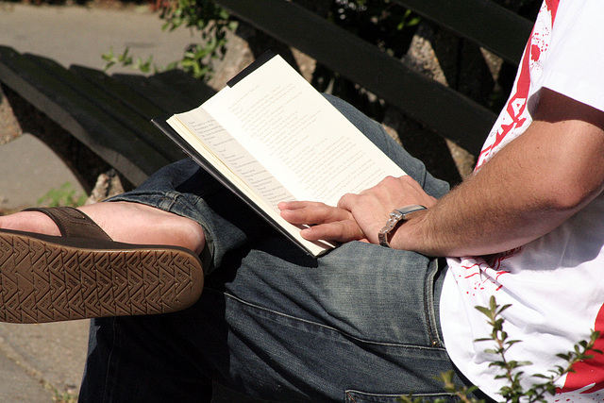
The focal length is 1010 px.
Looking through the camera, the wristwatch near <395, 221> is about 40 inches away.
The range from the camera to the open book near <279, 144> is 42 inches.
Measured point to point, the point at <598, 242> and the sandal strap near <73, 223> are 19 inches apart.
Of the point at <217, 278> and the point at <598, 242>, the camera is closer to the point at <598, 242>.
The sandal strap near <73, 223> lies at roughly 38 inches from the camera.
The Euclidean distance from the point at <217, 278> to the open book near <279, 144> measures 6 inches.
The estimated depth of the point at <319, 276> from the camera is 39 inches.
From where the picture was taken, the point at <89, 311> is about 37 inches away.
